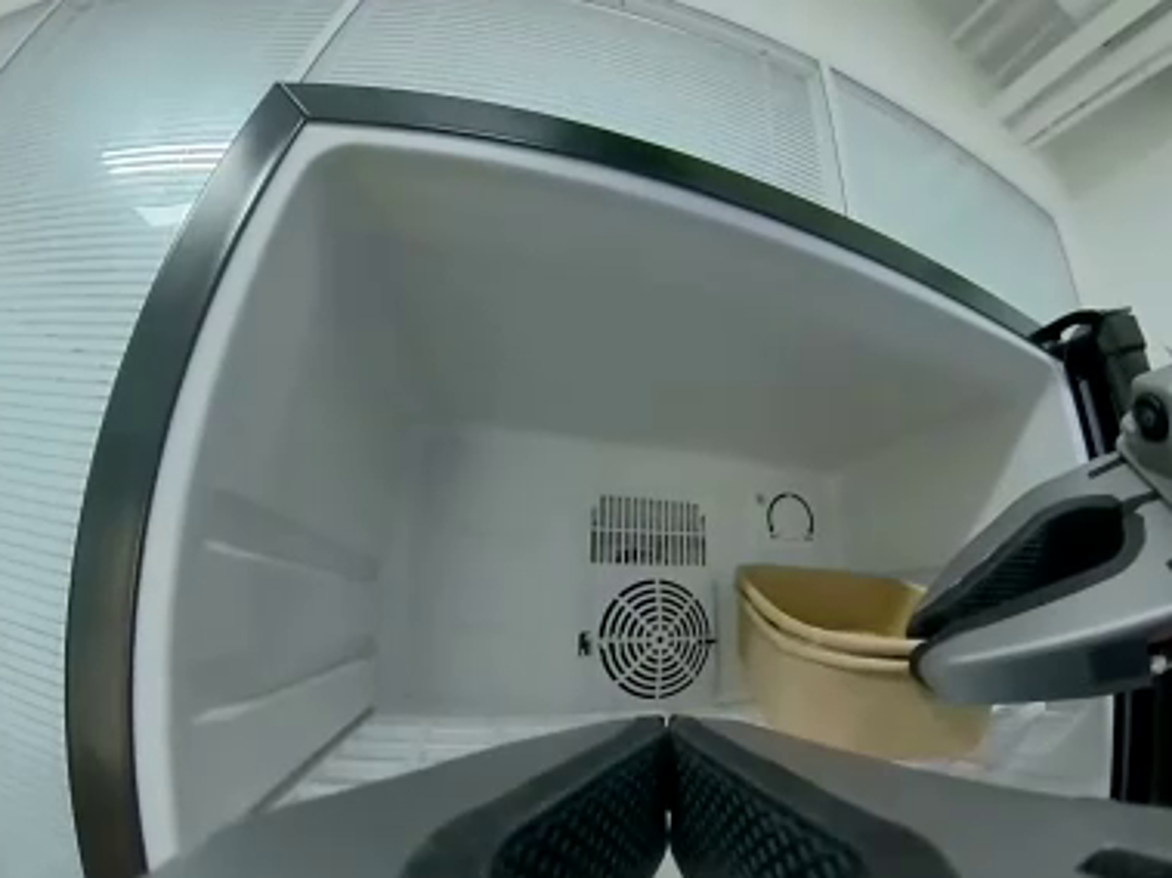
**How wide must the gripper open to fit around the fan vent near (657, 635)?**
Just about 0.081 m.

